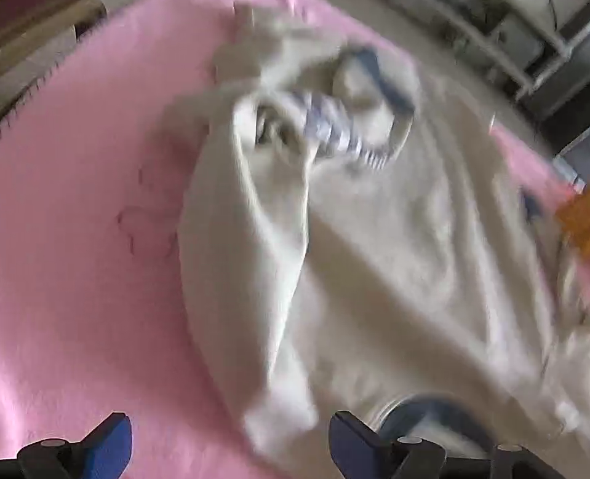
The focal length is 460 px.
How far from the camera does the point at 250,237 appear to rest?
208 millimetres

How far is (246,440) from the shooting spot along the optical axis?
191 millimetres

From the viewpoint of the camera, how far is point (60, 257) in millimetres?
192

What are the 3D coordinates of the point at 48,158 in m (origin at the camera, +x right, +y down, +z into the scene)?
(-0.129, -0.048, 0.218)

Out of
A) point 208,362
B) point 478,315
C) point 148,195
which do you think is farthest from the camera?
point 478,315

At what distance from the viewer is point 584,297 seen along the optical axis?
1.595 ft

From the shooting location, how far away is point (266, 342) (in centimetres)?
19.3

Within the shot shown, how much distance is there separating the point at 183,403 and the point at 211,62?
26.2cm

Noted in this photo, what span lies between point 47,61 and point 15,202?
133 mm

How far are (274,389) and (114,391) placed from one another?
7.0cm

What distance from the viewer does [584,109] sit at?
2.01 m

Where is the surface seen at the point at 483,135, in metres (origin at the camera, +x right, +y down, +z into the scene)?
(0.243, -0.140, 0.550)

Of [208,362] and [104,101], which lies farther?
[104,101]

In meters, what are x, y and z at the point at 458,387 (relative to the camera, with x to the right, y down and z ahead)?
(0.111, 0.093, 0.281)

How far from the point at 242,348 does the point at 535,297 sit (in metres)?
0.34

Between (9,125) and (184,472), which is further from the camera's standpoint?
(9,125)

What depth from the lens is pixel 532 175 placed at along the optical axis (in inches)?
23.45

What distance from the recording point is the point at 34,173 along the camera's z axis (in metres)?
0.21

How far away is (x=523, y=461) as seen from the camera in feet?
0.27

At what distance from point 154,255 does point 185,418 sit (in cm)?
8.2

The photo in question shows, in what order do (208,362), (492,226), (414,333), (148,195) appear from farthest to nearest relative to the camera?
(492,226)
(414,333)
(148,195)
(208,362)

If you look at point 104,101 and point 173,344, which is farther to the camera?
point 104,101

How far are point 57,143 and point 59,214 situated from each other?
49mm
